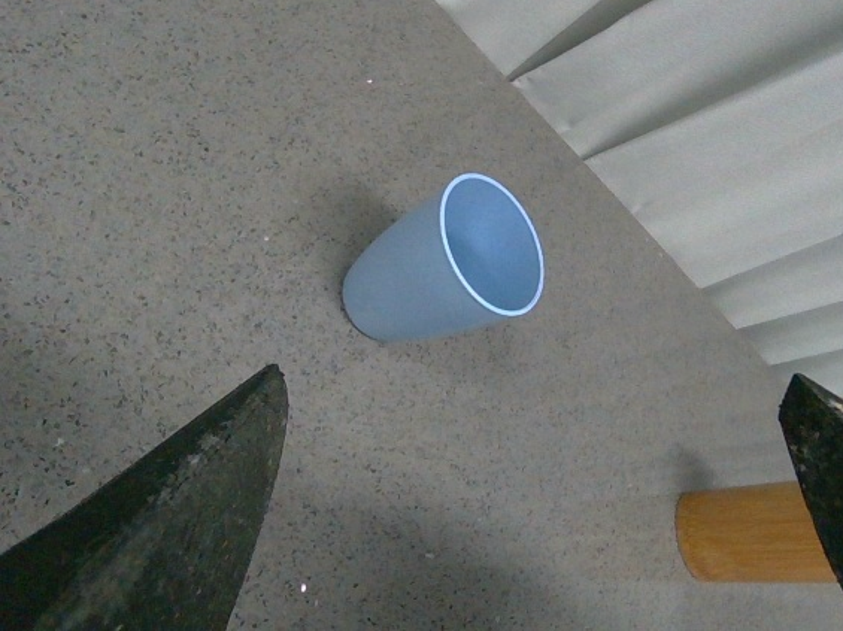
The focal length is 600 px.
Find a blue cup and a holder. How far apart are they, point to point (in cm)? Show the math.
Blue cup: at (446, 263), depth ≈ 28.3 cm
Holder: at (748, 531), depth ≈ 49.2 cm
Offset in the image plane ≈ 32.4 cm
Depth offset = 49.2 - 28.3 = 20.9 cm
Distance = sqrt(offset in the image plane^2 + depth offset^2) = sqrt(32.4^2 + 20.9^2) = 38.6 cm
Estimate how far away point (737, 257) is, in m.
0.74
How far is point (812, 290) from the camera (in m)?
0.75
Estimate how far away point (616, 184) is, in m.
0.68
